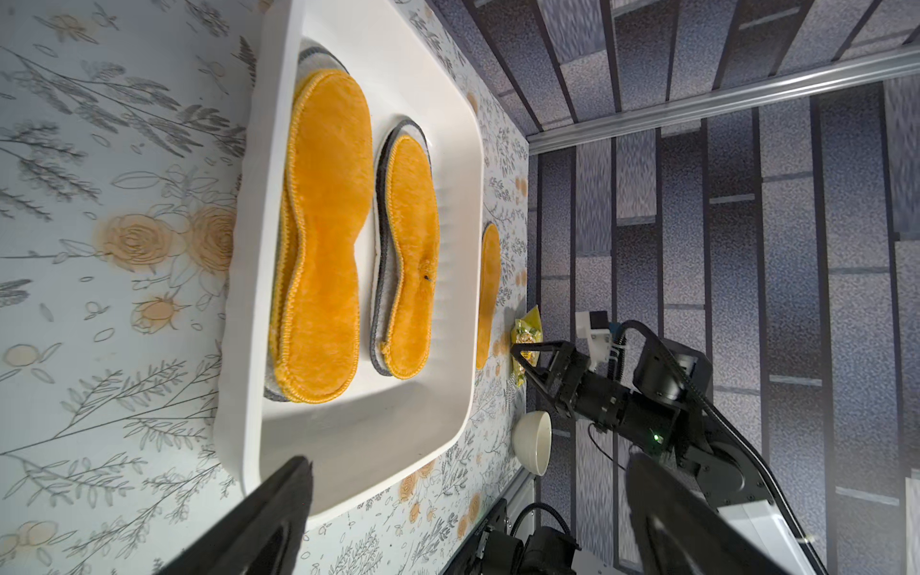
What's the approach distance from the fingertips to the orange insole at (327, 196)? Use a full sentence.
For the fingertips to be even with the orange insole at (327, 196), the arm must advance 17.4 cm.
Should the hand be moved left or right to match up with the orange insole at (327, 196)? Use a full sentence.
The lateral correction needed for the orange insole at (327, 196) is to the left.
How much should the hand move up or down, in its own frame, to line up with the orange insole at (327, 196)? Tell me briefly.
Shift 3.6 cm up.
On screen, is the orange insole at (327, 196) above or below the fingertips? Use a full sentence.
In the photo, the orange insole at (327, 196) is above the fingertips.
